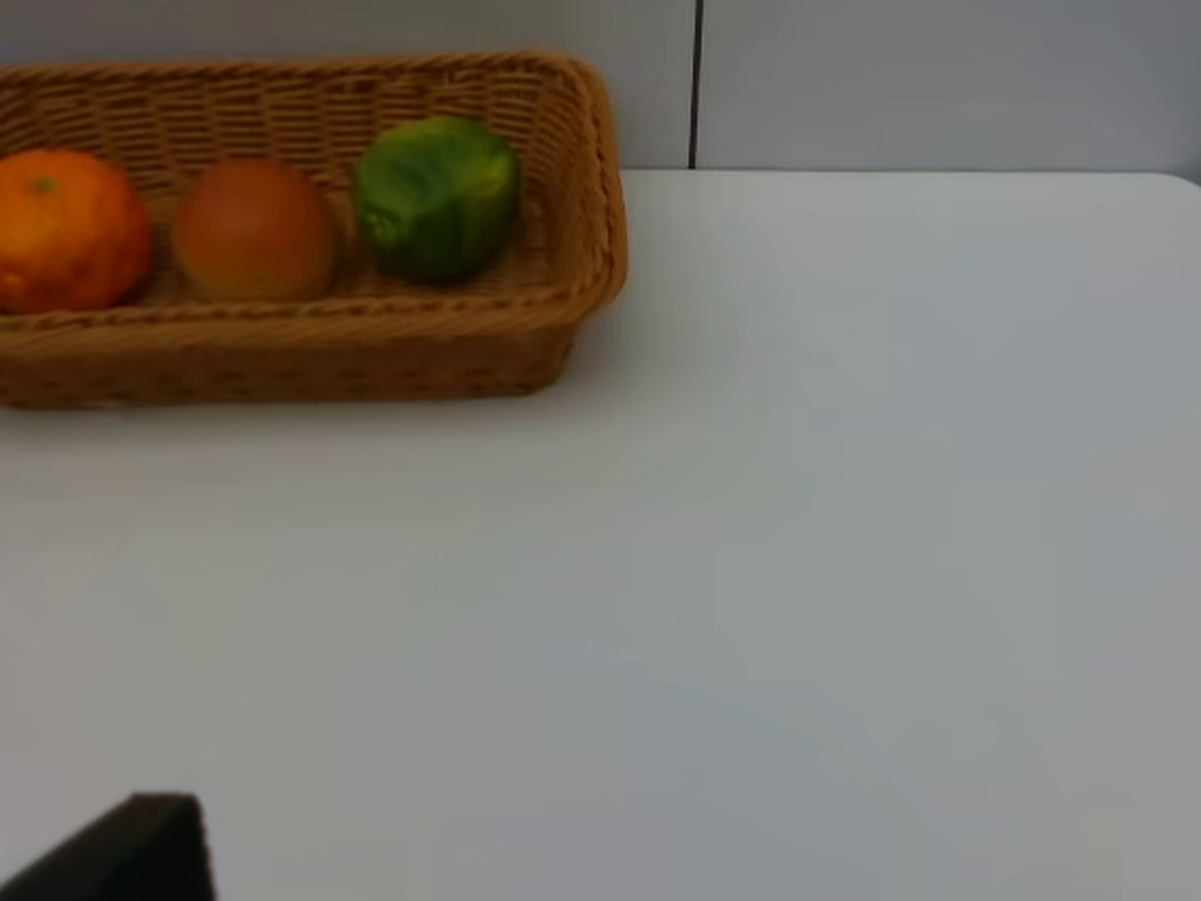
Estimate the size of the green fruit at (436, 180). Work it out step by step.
Real size ≈ 6.6 cm
Edge pixels: (436, 117), (436, 281)
Size in pixels = 281 - 117 = 164 px
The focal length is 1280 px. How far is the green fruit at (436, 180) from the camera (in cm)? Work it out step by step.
Distance from the camera = focal length · real size / size in pixels = 1280 · 6.6 / 164 = 51.5 cm
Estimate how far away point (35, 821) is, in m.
0.401
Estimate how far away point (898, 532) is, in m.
0.491
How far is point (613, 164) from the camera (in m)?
0.526
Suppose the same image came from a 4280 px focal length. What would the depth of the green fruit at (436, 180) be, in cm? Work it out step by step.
Distance from the camera = focal length · real size / size in pixels = 4280 · 6.6 / 164 = 172.2 cm
